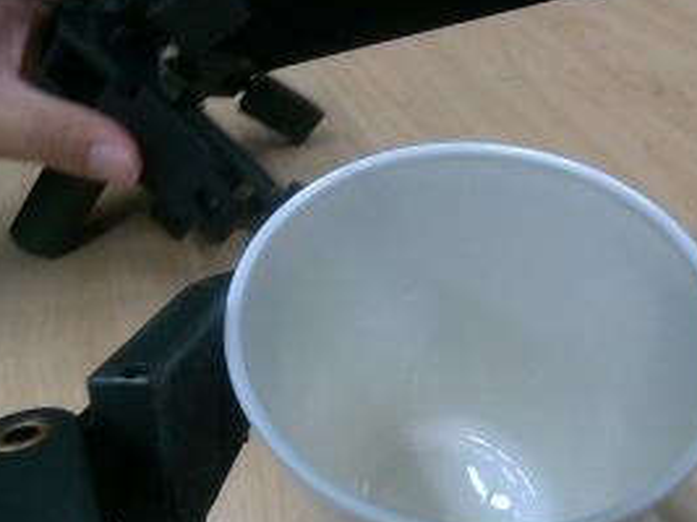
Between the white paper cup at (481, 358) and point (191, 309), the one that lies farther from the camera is the white paper cup at (481, 358).
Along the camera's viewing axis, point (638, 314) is 9.1 cm out.
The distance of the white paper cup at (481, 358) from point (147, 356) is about 8.7 cm.
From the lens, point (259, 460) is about 19.1 cm away.
